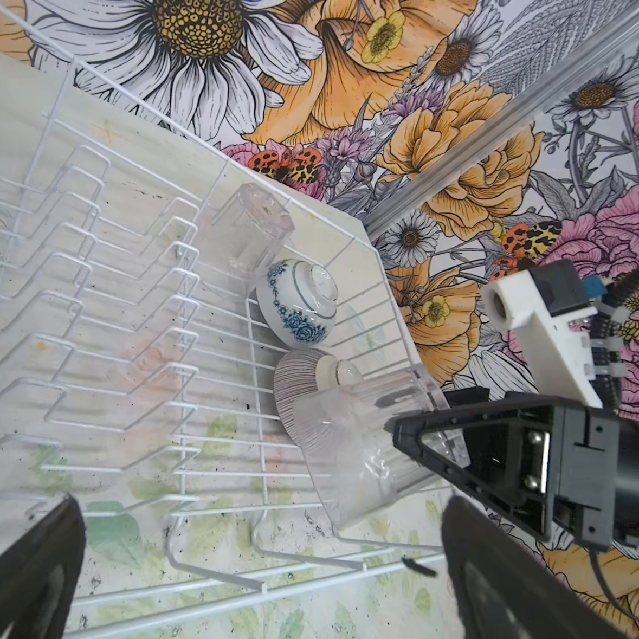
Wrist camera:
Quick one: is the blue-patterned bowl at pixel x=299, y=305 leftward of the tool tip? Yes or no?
no
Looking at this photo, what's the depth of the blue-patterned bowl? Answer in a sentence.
It's roughly 41.0 cm from the lens.
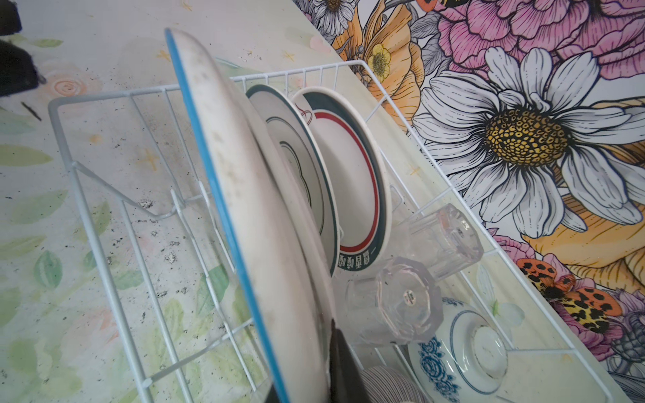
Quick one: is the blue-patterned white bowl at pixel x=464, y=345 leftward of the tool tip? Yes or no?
no
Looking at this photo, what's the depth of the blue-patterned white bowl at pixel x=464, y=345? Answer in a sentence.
It's roughly 23.7 cm from the lens.
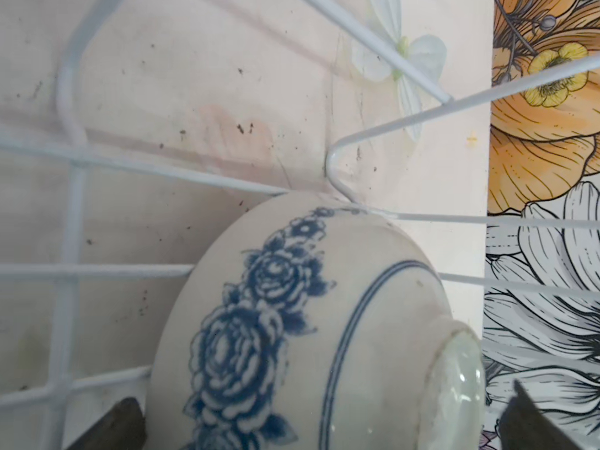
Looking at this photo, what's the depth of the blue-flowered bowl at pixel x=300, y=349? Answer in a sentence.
It's roughly 8.2 cm from the lens.
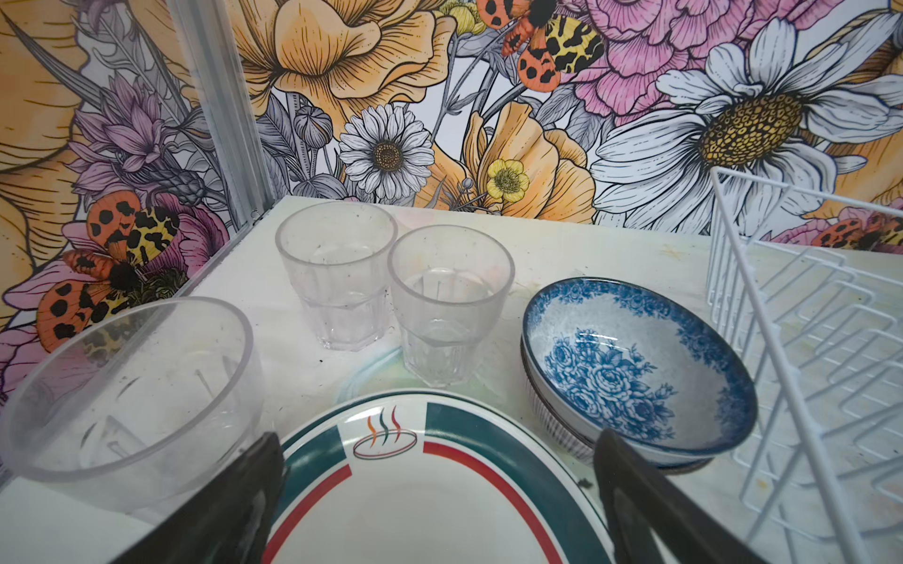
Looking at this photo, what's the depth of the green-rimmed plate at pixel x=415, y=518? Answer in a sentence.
It's roughly 15.6 cm from the lens.
